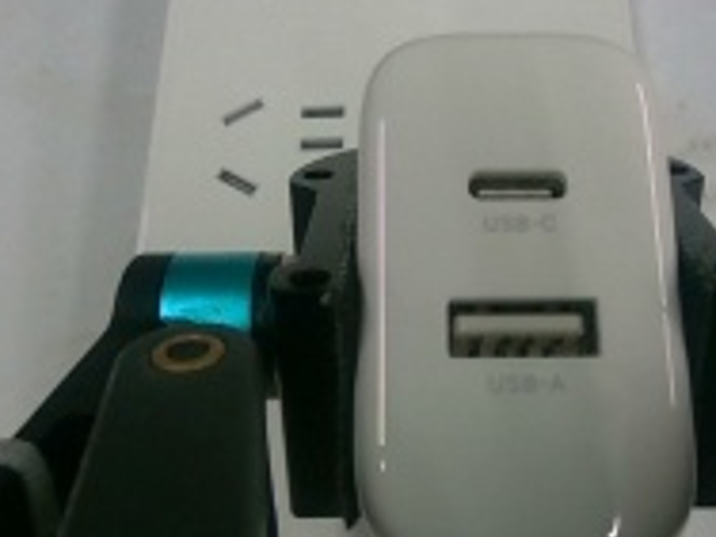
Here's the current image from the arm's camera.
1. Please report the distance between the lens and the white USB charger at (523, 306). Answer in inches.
~3.5in
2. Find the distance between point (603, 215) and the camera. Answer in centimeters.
~9.1cm
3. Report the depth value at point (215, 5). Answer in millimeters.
~158mm
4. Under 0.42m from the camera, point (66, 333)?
yes
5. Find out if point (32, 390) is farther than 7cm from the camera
yes
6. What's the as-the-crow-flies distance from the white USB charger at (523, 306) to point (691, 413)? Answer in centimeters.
~2.1cm
